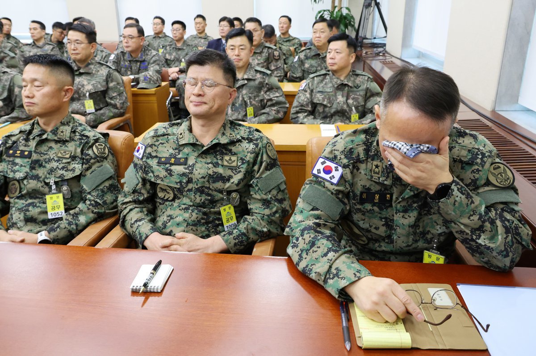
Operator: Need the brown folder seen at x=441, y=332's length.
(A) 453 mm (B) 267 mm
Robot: (B)
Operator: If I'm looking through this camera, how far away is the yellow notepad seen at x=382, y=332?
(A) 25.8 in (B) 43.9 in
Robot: (B)
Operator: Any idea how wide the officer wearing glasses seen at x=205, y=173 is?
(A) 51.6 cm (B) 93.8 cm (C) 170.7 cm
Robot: (A)
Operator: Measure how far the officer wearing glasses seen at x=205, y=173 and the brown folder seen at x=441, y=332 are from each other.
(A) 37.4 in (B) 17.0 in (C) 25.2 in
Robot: (A)
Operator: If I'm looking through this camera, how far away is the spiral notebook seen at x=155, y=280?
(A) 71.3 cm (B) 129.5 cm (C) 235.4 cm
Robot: (B)
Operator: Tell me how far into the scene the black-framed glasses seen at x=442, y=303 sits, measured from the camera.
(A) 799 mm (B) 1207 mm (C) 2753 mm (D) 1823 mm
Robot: (B)
